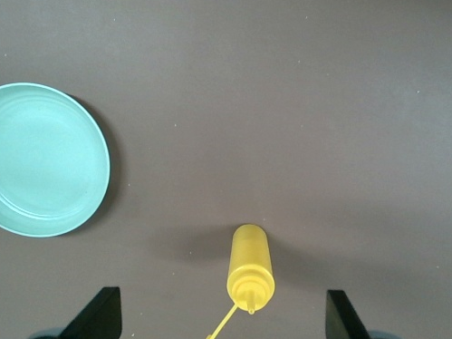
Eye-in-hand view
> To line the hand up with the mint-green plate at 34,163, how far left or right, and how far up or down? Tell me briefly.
Approximately 27.3 centimetres to the left and 3.2 centimetres up.
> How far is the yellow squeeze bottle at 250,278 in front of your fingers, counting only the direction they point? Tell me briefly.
About 17.3 centimetres.
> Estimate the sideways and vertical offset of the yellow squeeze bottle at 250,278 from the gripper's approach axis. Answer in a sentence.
It's 1.3 centimetres to the right and 6.8 centimetres down in the gripper's frame.
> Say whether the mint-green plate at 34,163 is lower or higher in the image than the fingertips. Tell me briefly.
The mint-green plate at 34,163 is higher in the image.
